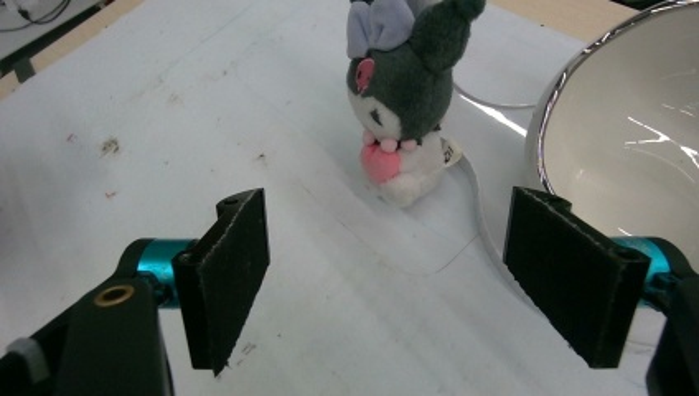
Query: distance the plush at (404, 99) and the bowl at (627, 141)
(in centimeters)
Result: 14.3
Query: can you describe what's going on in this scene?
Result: a black two-jaw gripper with teal accents is open over a scuffed white tabletop. ahead of it sits a small dark grey and white plush character with a pink heart, and a shiny-rimmed pale bowl is partly in view on the right. a thin light-coloured cord or strip runs along the table between them.
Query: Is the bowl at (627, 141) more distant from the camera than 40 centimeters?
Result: no
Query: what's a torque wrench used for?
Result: it's used to tighten bolts or nuts to a specific torque.
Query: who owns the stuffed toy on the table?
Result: i can't tell who owns it from a photo.
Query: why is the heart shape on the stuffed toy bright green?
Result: it's actually pink, not green.
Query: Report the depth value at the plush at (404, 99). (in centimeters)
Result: 18.5
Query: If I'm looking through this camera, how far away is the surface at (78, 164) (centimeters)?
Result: 32.8
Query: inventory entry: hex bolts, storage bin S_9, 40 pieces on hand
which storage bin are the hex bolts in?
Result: bin S_9
